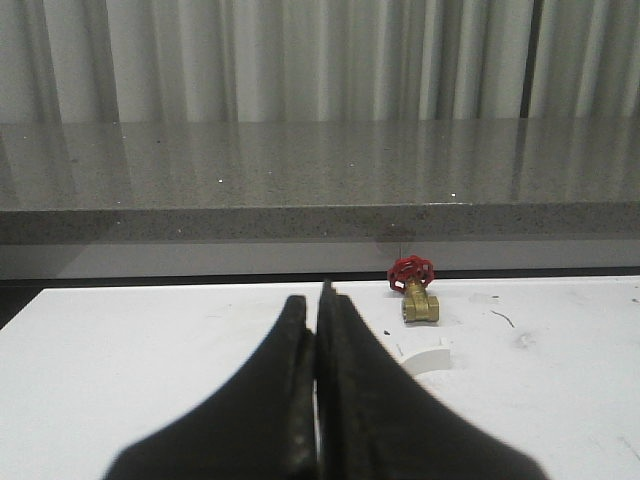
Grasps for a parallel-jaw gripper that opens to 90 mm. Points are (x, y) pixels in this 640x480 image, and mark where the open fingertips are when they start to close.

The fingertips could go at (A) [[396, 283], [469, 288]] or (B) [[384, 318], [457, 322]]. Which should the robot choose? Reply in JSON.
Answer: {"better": "B", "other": "finger_hits_object"}

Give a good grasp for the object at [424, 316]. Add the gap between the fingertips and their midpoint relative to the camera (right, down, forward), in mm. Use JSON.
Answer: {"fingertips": [[383, 310], [458, 321]], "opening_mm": 74, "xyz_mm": [100, 99, 495]}

